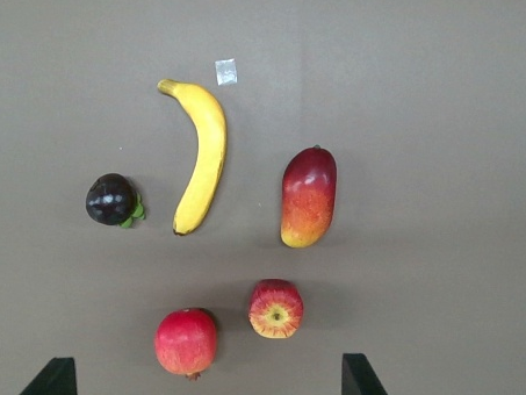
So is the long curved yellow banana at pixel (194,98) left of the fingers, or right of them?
Left
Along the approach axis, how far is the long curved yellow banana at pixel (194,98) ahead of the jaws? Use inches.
Around 15.0 in
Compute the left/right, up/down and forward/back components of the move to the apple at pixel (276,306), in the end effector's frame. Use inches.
2.0 in to the right; 3.8 in down; 13.8 in forward
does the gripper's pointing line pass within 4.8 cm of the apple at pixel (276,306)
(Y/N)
N
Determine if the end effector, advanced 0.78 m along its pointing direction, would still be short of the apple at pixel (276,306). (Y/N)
N
